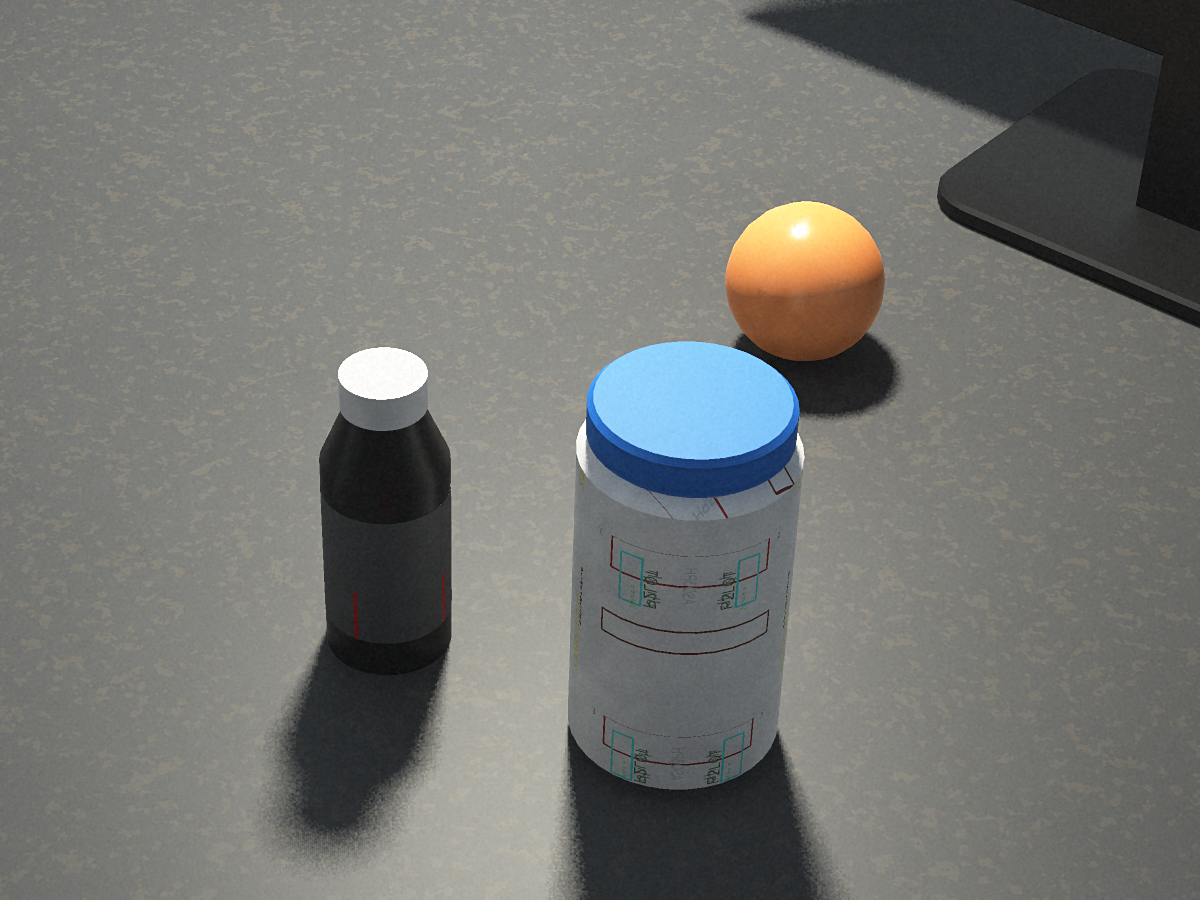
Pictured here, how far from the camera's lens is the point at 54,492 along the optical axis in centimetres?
98.7

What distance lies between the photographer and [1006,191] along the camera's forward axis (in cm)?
116.8

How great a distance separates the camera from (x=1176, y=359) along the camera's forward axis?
3.550ft

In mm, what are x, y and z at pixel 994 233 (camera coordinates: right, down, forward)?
(177, -97, 1151)

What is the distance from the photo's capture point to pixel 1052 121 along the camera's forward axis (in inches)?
48.04

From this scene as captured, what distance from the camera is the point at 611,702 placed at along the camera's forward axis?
847 millimetres

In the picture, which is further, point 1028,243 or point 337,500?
point 1028,243

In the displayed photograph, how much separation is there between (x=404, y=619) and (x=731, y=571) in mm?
143

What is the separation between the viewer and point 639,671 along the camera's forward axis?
0.832 m

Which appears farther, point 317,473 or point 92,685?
point 317,473

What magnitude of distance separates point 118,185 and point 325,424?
0.686ft

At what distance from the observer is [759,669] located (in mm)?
842

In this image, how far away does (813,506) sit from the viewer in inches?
39.15

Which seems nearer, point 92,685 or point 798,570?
point 92,685

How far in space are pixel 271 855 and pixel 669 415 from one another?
0.646 ft

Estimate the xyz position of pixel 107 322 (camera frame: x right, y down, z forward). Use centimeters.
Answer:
(-20.8, -5.4, 108.0)

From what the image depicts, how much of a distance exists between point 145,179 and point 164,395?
17.0cm
